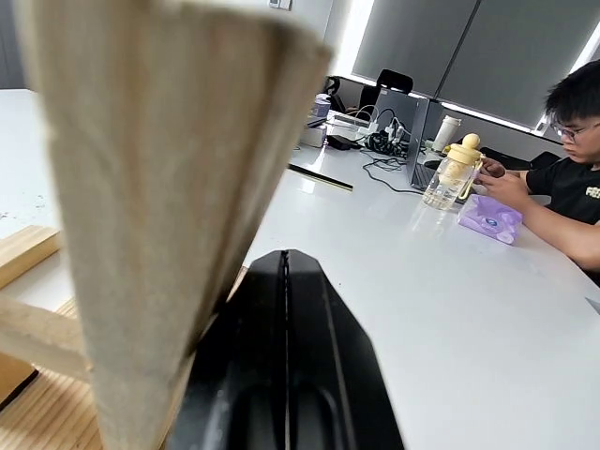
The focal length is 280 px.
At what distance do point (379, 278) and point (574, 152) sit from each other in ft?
2.638

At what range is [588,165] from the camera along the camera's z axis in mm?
803

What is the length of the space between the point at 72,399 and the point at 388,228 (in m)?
0.517

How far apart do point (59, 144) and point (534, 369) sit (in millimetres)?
448

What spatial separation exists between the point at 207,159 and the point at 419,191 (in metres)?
0.871

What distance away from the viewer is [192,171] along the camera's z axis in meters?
0.048

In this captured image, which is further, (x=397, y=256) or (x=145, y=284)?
(x=397, y=256)

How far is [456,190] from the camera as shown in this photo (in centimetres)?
71.5

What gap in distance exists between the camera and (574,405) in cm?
29.1

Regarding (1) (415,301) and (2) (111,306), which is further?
(1) (415,301)

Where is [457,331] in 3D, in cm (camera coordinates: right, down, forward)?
(20.2, 11.1, 35.1)

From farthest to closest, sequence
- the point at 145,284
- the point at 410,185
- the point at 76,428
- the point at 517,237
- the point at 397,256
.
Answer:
the point at 410,185 > the point at 517,237 > the point at 397,256 > the point at 76,428 > the point at 145,284

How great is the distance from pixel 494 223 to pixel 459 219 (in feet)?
0.235

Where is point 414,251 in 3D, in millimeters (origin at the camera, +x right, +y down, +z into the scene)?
(215, 19, 502)

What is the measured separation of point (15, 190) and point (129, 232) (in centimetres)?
49.0

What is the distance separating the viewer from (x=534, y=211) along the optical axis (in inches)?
29.74

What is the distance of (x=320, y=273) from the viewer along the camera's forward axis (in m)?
0.085

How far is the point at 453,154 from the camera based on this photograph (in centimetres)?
70.1

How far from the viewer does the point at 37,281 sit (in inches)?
10.68

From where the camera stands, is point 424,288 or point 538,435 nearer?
point 538,435

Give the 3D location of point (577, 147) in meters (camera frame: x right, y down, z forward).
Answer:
(0.767, -0.252, 0.757)

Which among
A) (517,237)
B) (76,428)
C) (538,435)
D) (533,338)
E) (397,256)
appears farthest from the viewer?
(517,237)

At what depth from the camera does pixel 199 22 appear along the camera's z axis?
0.133 feet
